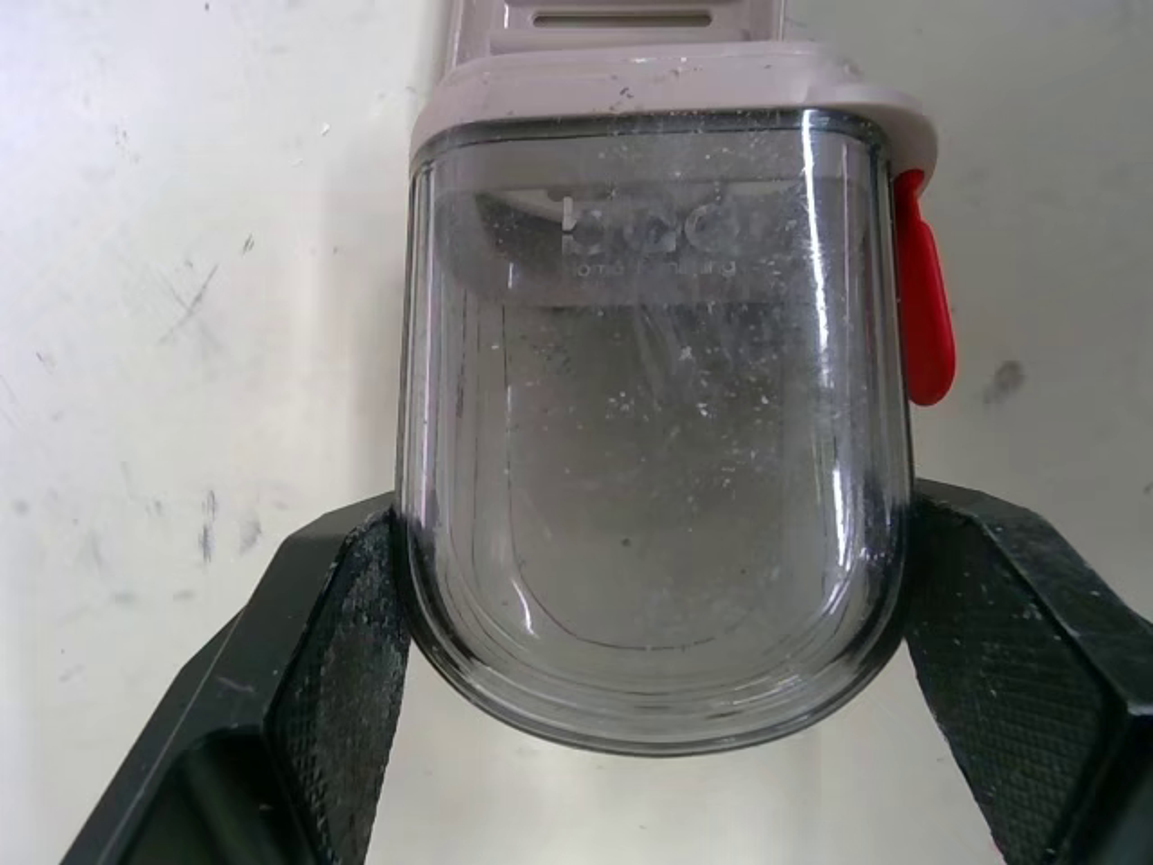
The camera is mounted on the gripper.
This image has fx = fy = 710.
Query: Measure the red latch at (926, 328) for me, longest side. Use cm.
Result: I make the red latch at (926, 328) about 3.0 cm.
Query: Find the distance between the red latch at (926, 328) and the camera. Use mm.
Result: Roughly 90 mm.
